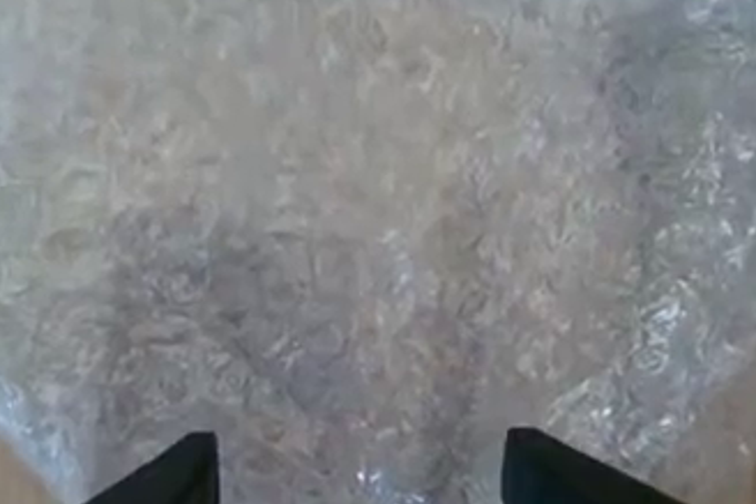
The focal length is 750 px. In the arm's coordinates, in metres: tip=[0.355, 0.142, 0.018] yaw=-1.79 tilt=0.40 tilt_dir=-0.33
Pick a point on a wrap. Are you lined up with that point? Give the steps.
Wrap: at (358, 456)
Spot straight below the gripper: (356, 453)
Error right in the image ≈ 0.000 m
Error up in the image ≈ -0.001 m
Image right, in the arm's axes = (cos(yaw), sin(yaw)) = (cos(-1.79), sin(-1.79)) = (-0.217, -0.976)
Image up, in the arm's axes = (-sin(yaw), cos(yaw)) = (0.976, -0.217)
Move = error right × image right + error up × image up = 0.000 × (-0.217, -0.976) + (-0.001) × (0.976, -0.217) = (-0.001, 0.000) m
Target = tip + move = (0.355, 0.142) + (-0.001, 0.000) = (0.354, 0.142) m
Length of the move = √((-0.001)² + 0.000²) = 0.001 m
Lined up (within 0.02 m)? 0.001 < 0.02, so yes
